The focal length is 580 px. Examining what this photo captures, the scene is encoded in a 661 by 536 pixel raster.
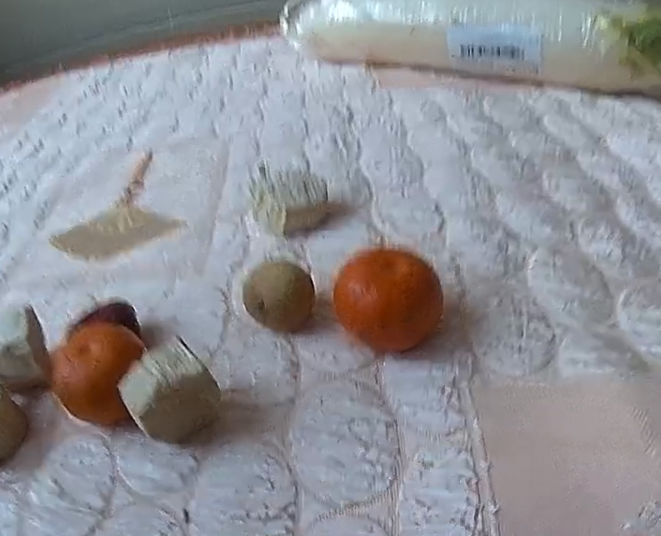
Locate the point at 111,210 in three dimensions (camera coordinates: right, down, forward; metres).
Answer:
(-0.113, -0.033, 0.284)

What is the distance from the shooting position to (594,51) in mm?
325

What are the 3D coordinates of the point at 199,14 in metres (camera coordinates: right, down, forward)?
(-0.175, -0.343, 0.703)

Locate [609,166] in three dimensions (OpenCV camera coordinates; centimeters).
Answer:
(14.1, -5.9, 27.3)

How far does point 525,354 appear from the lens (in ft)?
0.586

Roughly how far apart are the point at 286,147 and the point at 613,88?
0.720 ft

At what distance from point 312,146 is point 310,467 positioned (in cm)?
20.2

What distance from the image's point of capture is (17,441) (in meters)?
0.169

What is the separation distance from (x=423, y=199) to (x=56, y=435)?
179 millimetres

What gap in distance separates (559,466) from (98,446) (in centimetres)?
14.0

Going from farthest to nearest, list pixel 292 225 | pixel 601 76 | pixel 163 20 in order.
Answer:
pixel 163 20, pixel 601 76, pixel 292 225

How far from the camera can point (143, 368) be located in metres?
0.158

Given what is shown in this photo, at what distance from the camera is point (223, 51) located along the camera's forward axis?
0.490 meters

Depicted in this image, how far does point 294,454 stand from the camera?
15.8 centimetres

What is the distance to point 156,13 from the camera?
699 millimetres

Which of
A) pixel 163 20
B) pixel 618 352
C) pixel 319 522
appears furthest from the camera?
pixel 163 20

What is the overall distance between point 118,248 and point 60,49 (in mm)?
626

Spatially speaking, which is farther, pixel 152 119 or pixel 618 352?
pixel 152 119

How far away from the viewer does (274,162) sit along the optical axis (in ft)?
0.990

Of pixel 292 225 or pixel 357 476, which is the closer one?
pixel 357 476

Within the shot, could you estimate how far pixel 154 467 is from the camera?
0.521 ft

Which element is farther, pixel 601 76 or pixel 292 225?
pixel 601 76

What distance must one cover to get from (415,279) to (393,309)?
1.2cm
